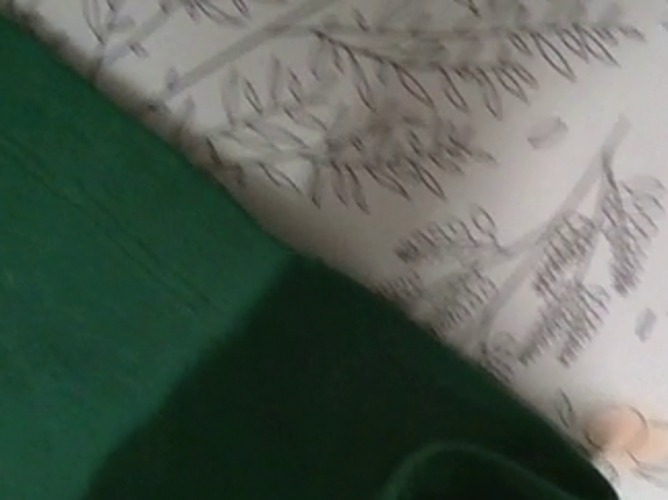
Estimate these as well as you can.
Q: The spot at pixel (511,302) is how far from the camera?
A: Depth: 13.3 cm.
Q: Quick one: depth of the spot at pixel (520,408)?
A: Estimated at 13.7 cm.
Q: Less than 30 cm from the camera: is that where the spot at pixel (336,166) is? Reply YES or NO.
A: YES
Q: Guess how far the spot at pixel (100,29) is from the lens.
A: 13.3 cm from the camera.
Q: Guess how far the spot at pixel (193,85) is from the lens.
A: Around 13.2 cm.
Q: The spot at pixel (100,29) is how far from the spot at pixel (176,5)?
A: The distance is about 1.4 cm.
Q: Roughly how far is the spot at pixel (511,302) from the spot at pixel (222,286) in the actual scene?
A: Roughly 5.0 cm.
